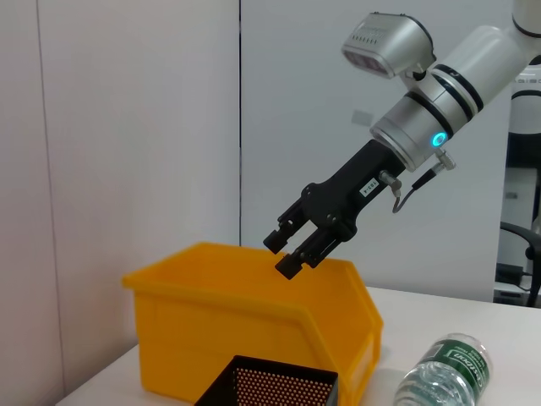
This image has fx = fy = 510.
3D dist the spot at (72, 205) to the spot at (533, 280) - 122.9 cm
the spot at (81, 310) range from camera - 53.8 cm
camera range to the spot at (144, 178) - 61.9 cm
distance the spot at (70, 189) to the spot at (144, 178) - 12.1 cm
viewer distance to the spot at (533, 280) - 134.3 cm
